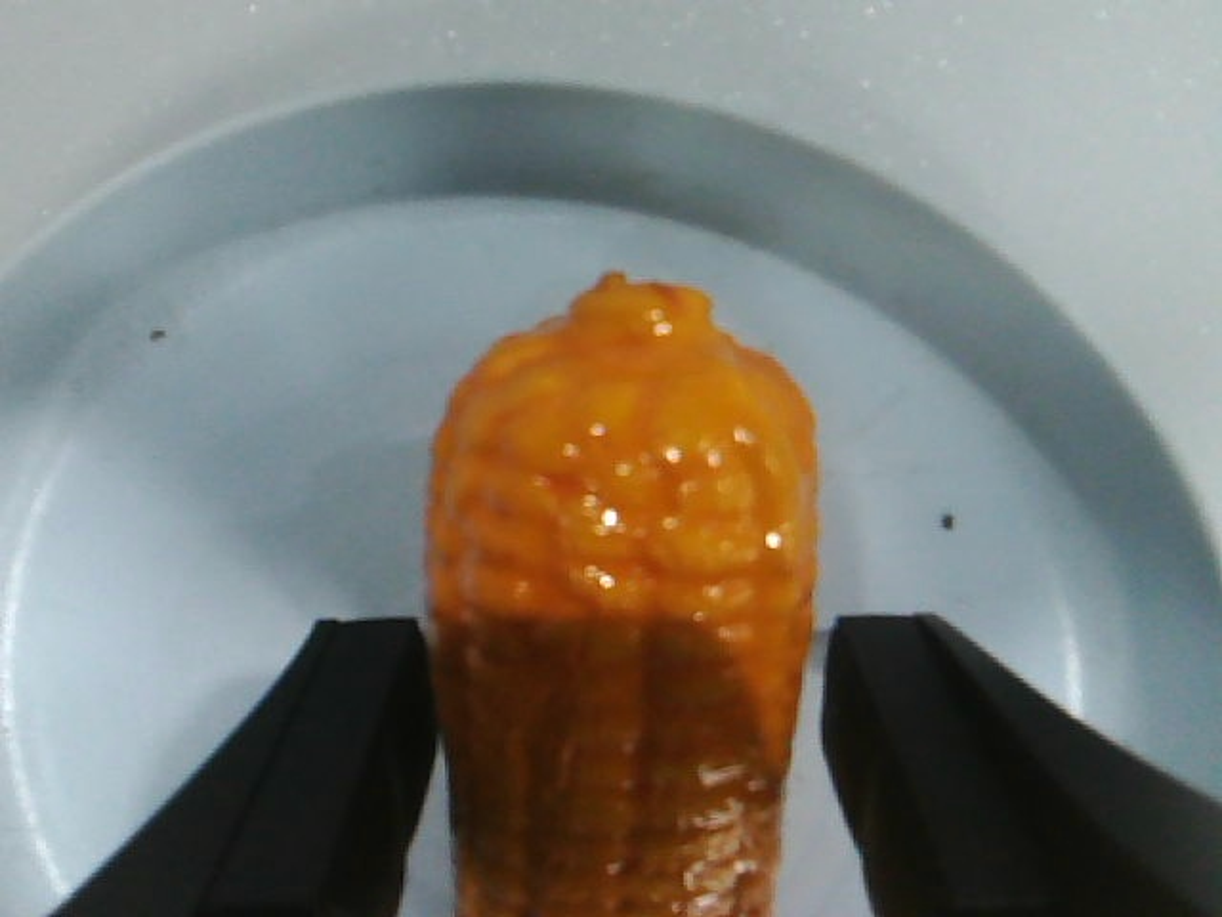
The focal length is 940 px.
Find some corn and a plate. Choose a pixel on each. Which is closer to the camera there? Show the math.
Corn: at (621, 491), depth ~ 9.2 cm
Plate: at (239, 339), depth ~ 12.6 cm
Comparison: 9.2 < 12.6
Closer: corn
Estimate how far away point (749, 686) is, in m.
0.099
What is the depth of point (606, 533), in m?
0.092
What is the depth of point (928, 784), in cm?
8.4
